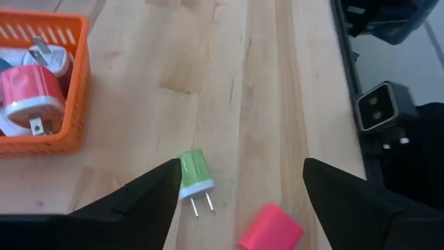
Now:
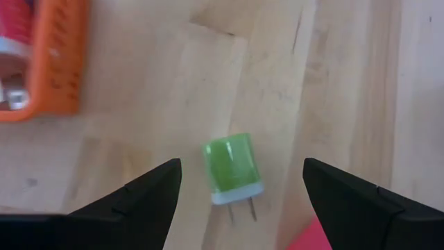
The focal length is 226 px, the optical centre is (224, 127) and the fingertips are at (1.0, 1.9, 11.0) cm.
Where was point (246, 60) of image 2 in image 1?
[199, 108]
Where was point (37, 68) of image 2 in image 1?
[67, 111]
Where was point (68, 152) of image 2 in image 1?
[69, 179]
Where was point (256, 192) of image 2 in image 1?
[209, 186]
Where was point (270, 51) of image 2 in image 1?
[215, 101]
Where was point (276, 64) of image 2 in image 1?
[220, 109]
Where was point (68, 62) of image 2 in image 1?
[78, 112]
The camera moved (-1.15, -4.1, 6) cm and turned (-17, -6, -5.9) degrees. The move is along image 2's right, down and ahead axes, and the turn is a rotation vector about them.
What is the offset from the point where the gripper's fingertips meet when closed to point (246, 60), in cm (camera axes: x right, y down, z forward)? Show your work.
Match in image 1: (199, 108)
Lens distortion: small
Corrected for the turn = (199, 108) rotated by (17, 6, 5.9) degrees = (228, 36)
Parallax in y = 36 - 60 = -24 px
Pixels from centre = 36 - 127 = -91 px
Depth = (focal length · move down - pixels from centre · move ahead) / parallax = (226 · (-4.1) - (-91) · 6) / (-24) = (-926.6 - (-546)) / (-24) = -380.6 / (-24) = 15.9 cm
Right of the camera = (x - centre x) · depth / focal length = (246 - 224) · 15.9 / 226 = 1.5 cm
Down from the camera = (y - centre y) · depth / focal length = (60 - 127) · 15.9 / 226 = -4.7 cm
From the fingertips = (right, down, depth) - fingertips = (1.5, -4.7, 15.9) - (1.0, 1.9, 11.0) = (0.5, -6.6, 4.9) cm
Between the fingers? no
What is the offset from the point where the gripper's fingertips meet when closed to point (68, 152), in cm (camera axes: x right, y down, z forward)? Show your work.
Match in image 1: (69, 179)
Lens distortion: small
Corrected for the turn = (69, 179) rotated by (17, 6, 5.9) degrees = (102, 96)
Parallax in y = 96 - 152 = -56 px
Pixels from centre = 96 - 127 = -31 px
Depth = (focal length · move down - pixels from centre · move ahead) / parallax = (226 · (-4.1) - (-31) · 6) / (-56) = (-926.6 - (-186)) / (-56) = -740.6 / (-56) = 13.2 cm
Right of the camera = (x - centre x) · depth / focal length = (68 - 224) · 13.2 / 226 = -9.1 cm
Down from the camera = (y - centre y) · depth / focal length = (152 - 127) · 13.2 / 226 = 1.5 cm
From the fingertips = (right, down, depth) - fingertips = (-9.1, 1.5, 13.2) - (1.0, 1.9, 11.0) = (-10.1, -0.4, 2.2) cm
Between the fingers? no
